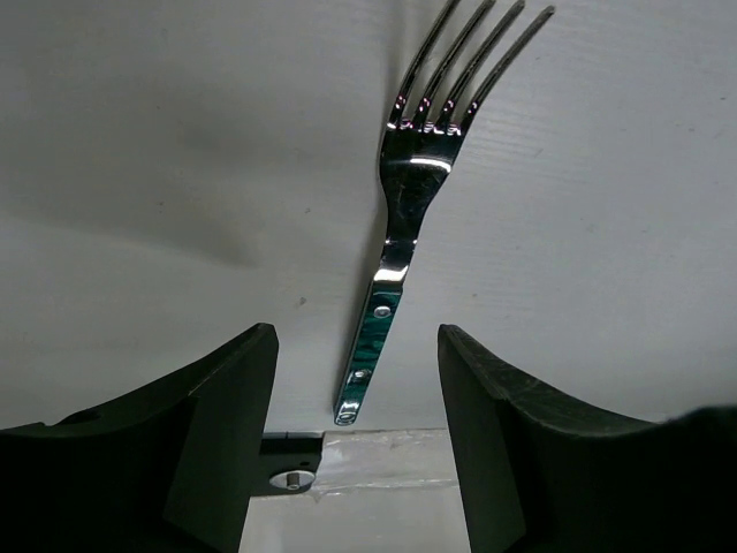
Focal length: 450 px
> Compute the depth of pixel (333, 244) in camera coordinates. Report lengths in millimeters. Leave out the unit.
153
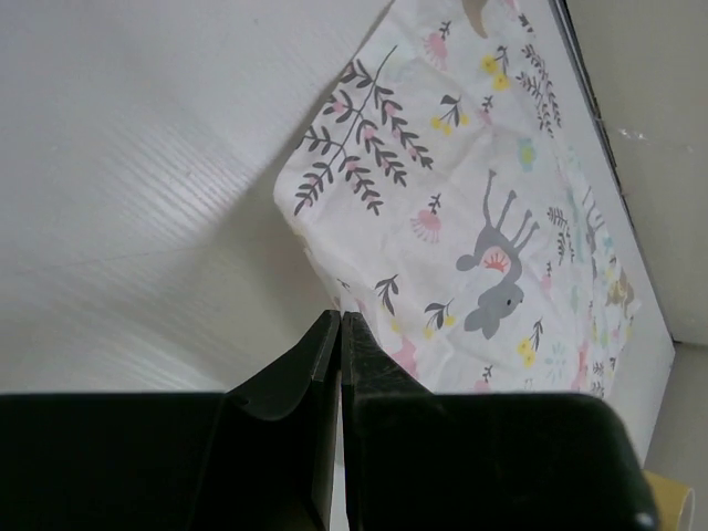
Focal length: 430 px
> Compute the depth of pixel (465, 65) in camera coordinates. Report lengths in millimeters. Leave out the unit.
286
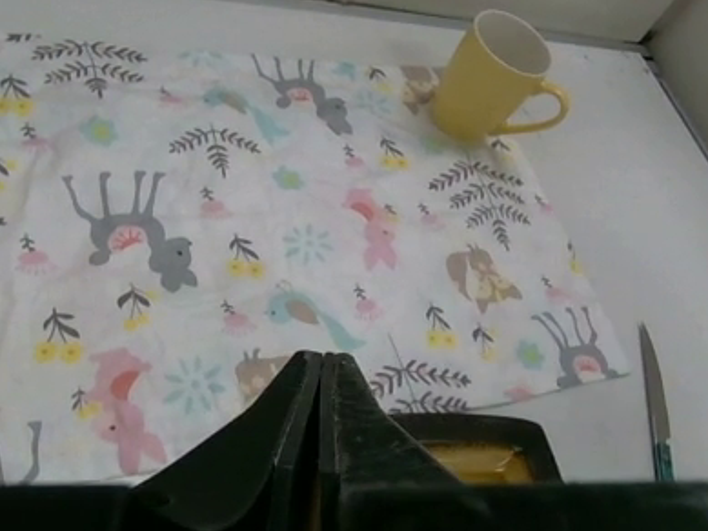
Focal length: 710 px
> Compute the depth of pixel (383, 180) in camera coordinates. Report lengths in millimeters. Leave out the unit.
611
